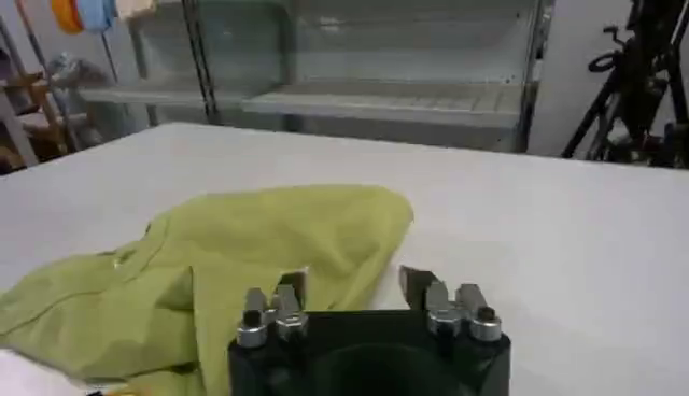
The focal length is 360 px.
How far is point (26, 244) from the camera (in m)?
0.37
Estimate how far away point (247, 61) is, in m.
1.28
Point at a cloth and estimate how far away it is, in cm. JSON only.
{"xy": [144, 340], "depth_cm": 20.6}
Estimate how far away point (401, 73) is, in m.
1.34
